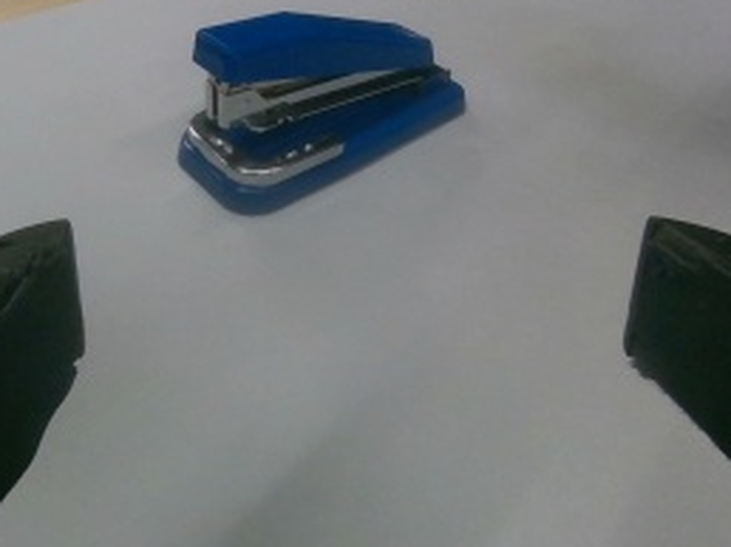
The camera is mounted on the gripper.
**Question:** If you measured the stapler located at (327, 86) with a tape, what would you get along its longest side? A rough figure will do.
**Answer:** ~4 inches

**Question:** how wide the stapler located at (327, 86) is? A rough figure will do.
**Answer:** ~3 inches

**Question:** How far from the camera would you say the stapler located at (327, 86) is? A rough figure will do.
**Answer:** ~10 inches

